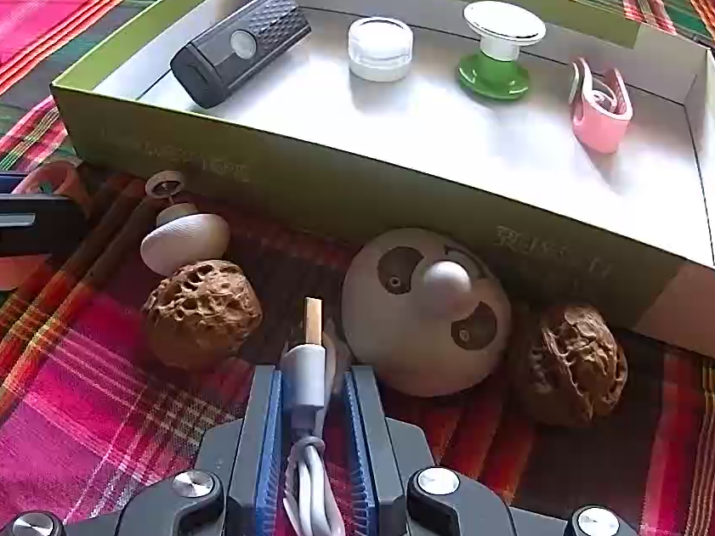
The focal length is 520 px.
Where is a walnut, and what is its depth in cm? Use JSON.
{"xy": [204, 311], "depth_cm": 12.0}
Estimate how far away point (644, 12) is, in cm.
27.8
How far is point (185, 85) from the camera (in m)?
0.198
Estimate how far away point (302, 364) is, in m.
0.116
